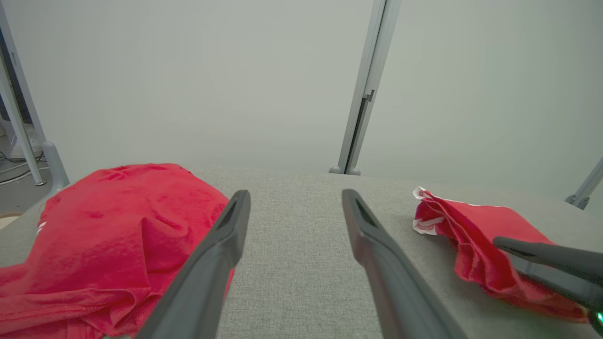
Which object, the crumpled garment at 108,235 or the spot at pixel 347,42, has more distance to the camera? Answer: I'd go with the spot at pixel 347,42.
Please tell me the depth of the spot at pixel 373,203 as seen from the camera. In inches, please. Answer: I'd estimate 14.5 inches.
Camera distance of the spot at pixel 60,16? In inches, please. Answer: That's 21.6 inches.
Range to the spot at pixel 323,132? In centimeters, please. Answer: About 74.9 centimeters.
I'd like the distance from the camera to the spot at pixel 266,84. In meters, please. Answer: Maybe 0.667 meters.
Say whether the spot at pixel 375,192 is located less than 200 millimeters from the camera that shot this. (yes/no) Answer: No
